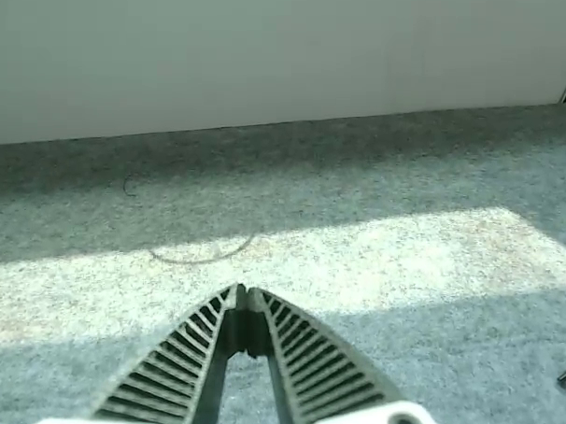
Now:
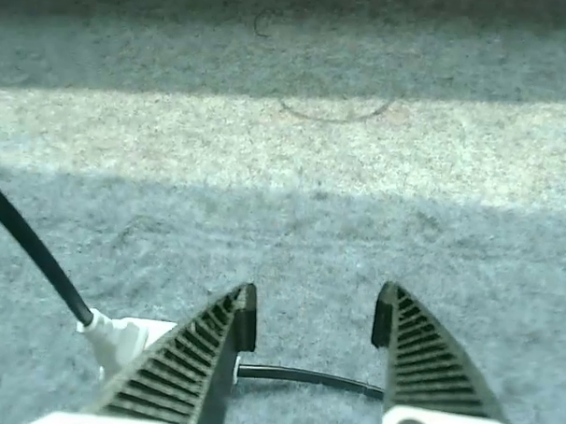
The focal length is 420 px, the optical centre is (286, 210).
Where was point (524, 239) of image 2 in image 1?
[381, 339]
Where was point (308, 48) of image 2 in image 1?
[175, 201]
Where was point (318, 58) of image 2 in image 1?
[185, 208]
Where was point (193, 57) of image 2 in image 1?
[62, 223]
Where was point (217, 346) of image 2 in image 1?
on the gripper
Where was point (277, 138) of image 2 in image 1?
[148, 286]
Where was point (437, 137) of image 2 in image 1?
[295, 262]
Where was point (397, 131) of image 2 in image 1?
[260, 261]
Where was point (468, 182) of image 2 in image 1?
[326, 297]
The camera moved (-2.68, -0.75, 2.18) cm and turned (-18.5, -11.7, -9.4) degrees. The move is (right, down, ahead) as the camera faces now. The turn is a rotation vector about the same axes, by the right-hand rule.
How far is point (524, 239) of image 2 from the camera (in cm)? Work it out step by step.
In image 1: (381, 339)
Lens distortion: small
Without the rotation = (381, 339) rotated by (18.5, 11.7, 9.4) degrees = (457, 224)
Parallax in x = 457 − 524 = -67 px
Pixels from centre = 457 − 286 = 171 px
Depth = (focal length × move right − pixels from centre × move ahead) ÷ parallax = (420 × (-2.68) − 171 × 2.18) ÷ (-67) = (-1125.6 − 372.78) ÷ (-67) = -1498.38 ÷ (-67) = 22.4 cm
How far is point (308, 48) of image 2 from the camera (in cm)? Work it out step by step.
In image 1: (175, 201)
Lens distortion: small
Without the rotation = (175, 201) rotated by (18.5, 11.7, 9.4) degrees = (274, 50)
Parallax in x = 274 − 308 = -34 px
Pixels from centre = 274 − 286 = -12 px
Depth = (focal length × move right − pixels from centre × move ahead) ÷ parallax = (420 × (-2.68) − (-12) × 2.18) ÷ (-34) = (-1125.6 − (-26.16)) ÷ (-34) = -1099.44 ÷ (-34) = 32.3 cm
